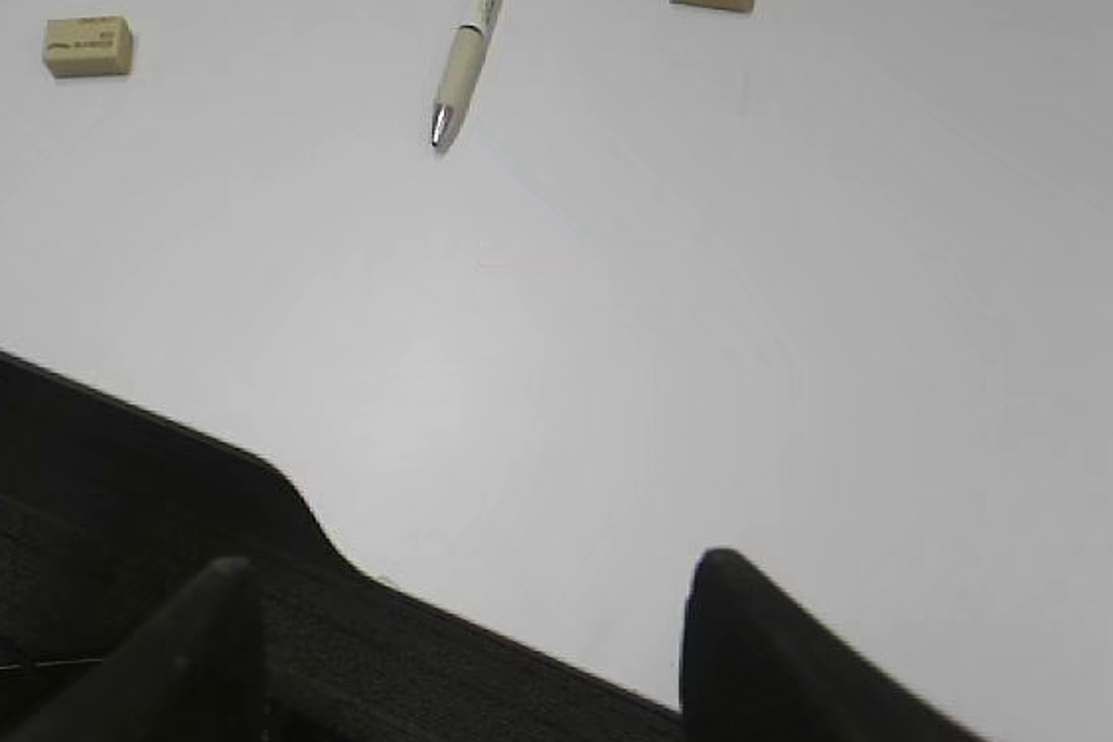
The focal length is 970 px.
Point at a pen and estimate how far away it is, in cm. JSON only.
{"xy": [470, 42], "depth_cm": 38.8}
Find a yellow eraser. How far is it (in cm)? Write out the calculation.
Pixel: (79, 46)
Opposite edges: (44, 46), (131, 46)
Size in pixels = 131 − 44 = 87 px
Actual size ≈ 3.4 cm
Distance from the camera = focal length × actual size ÷ size in pixels = 970 × 3.4 ÷ 87 = 37.9 cm
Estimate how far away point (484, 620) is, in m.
0.319
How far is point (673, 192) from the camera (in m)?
0.371
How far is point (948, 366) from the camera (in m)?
0.342
